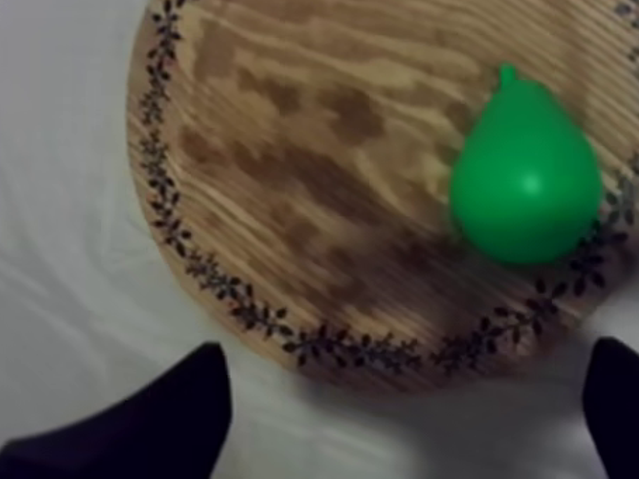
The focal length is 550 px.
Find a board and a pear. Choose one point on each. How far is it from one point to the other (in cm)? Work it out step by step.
Board: pixel (306, 162), depth ~ 30.7 cm
Pear: pixel (525, 183), depth ~ 22.6 cm
Offset in the image plane ~ 10.7 cm
Depth offset = 30.7 - 22.6 = 8.1 cm
Total distance = sqrt(offset in the image plane**2 + depth offset**2) = sqrt(10.7**2 + 8.1**2) = 13.4 cm
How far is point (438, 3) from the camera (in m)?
0.275
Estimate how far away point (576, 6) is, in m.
0.253
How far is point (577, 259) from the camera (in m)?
0.271
